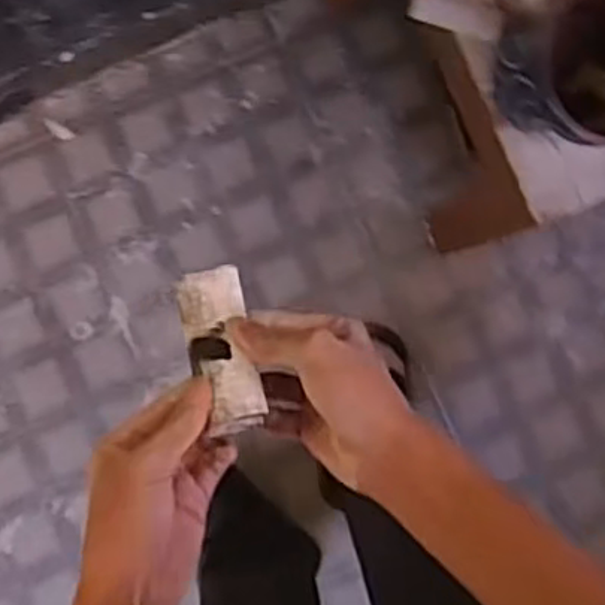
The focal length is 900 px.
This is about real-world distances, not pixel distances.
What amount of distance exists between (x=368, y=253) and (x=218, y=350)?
92.9 centimetres

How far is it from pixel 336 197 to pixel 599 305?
461 millimetres

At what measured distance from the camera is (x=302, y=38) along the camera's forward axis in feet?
4.578

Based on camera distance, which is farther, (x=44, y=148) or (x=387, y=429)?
(x=44, y=148)

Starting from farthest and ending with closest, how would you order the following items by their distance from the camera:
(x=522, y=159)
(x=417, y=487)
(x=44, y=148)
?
(x=44, y=148) > (x=522, y=159) > (x=417, y=487)

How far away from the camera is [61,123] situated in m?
1.385

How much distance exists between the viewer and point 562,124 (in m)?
0.819

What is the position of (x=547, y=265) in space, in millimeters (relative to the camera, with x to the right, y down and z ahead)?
(392, -63, 1430)

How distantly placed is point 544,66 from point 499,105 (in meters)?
0.142

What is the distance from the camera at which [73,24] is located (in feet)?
3.777

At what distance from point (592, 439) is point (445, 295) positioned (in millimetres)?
342

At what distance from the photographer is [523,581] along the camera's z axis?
0.439 m

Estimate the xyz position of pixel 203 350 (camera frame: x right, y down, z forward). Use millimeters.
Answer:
(-58, 27, 542)

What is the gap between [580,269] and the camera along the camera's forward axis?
1451mm

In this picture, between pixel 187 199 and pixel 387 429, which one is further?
pixel 187 199

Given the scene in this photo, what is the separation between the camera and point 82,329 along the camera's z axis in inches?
55.91

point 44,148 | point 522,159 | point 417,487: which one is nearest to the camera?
point 417,487

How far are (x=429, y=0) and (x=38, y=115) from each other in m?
0.700

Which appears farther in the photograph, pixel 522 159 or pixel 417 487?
pixel 522 159

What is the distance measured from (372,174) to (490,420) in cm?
44.4

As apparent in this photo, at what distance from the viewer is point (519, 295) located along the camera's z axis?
56.86 inches

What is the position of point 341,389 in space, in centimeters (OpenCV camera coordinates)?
(2.2, 4.6, 50.0)

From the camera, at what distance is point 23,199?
1399 mm
